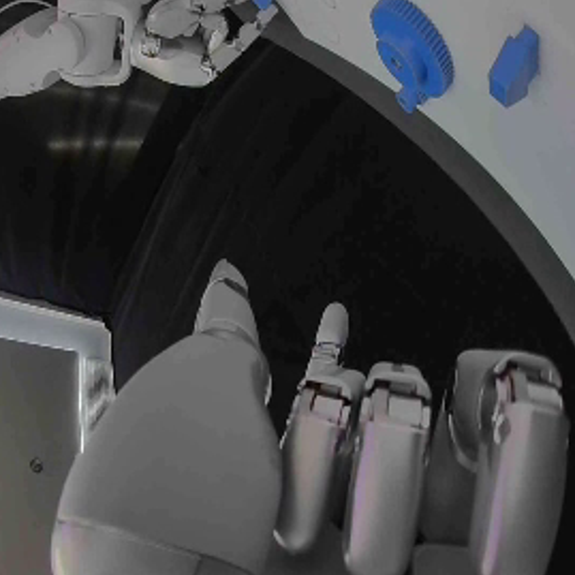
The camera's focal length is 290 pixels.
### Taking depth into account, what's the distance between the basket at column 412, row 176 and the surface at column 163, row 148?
Not found

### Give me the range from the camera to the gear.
14.6 cm

